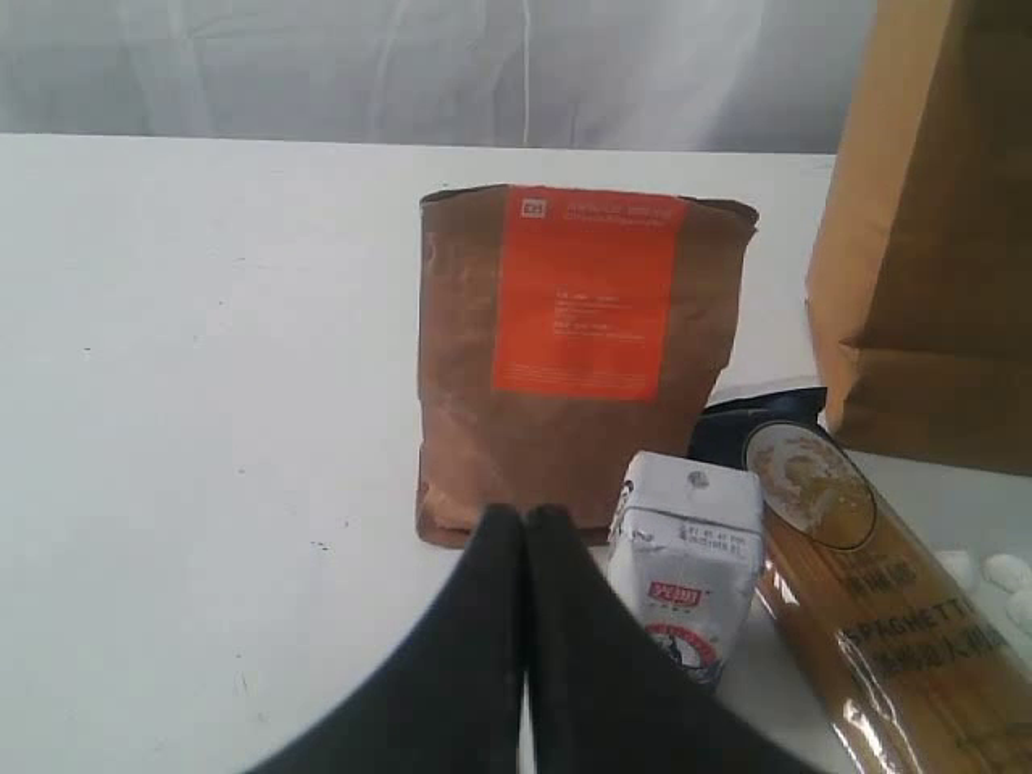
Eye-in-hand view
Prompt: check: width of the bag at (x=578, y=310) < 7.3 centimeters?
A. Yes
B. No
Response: B.

